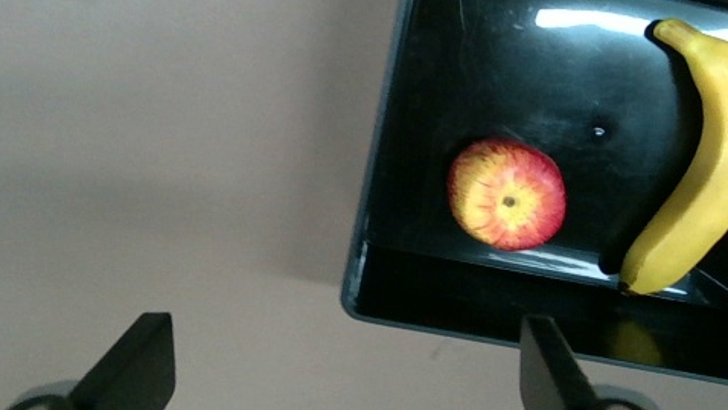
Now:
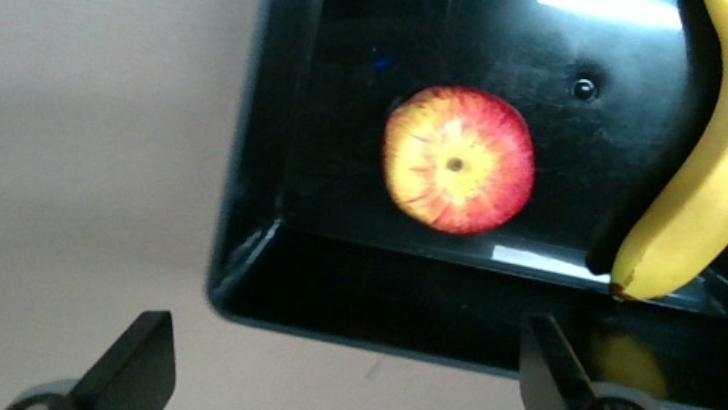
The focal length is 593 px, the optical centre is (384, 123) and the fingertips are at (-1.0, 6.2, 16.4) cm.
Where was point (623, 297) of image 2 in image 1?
[629, 293]
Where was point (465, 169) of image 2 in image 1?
[516, 204]
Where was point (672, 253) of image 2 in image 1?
[665, 260]
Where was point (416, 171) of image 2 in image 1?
[481, 207]
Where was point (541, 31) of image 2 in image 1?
[565, 91]
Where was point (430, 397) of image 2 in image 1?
[481, 370]
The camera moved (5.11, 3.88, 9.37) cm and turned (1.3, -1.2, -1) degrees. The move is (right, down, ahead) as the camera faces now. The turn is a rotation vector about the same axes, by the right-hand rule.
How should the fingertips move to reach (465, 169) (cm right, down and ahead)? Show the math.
In image 1: (516, 204)
Lens distortion: small
Without the rotation = (516, 204) rotated by (-1.3, 1.2, 1) degrees = (528, 221)
Disparity in x = 528 - 465 = 63 px
Pixels from centre = 528 - 384 = 144 px
Depth = (focal length * move right - pixels from centre * move ahead) / disparity = (593 * 5.11 - 144 * 9.37) / 63 = (3030.23 - 1349.28) / 63 = 1680.95 / 63 = 26.7 cm
Right of the camera = (x - centre x) * depth / focal length = (465 - 384) * 26.7 / 593 = 3.6 cm
Down from the camera = (y - centre y) * depth / focal length = (169 - 123) * 26.7 / 593 = 2.1 cm
Offset = (right, down, depth) - fingertips = (3.6, 2.1, 26.7) - (-1.0, 6.2, 16.4) = (4.6, -4.1, 10.3) cm
Between the fingers? no
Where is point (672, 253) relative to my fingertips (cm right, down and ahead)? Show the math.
In image 1: (665, 260)
Lens distortion: small
Without the rotation = (665, 260) rotated by (-1.3, 1.2, 1) degrees = (679, 281)
Disparity in y = 281 - 253 = 28 px
Pixels from centre = 281 - 123 = 158 px
Depth = (focal length * move down - pixels from centre * move ahead) / disparity = (593 * 3.88 - 158 * 9.37) / 28 = (2300.84 - 1480.46) / 28 = 820.38 / 28 = 29.3 cm
Right of the camera ≈ 14.4 cm
Down from the camera ≈ 6.5 cm
Offset = (right, down, depth) - fingertips = (14.4, 6.5, 29.3) - (-1.0, 6.2, 16.4) = (15.4, 0.3, 12.9) cm
Between the fingers? no
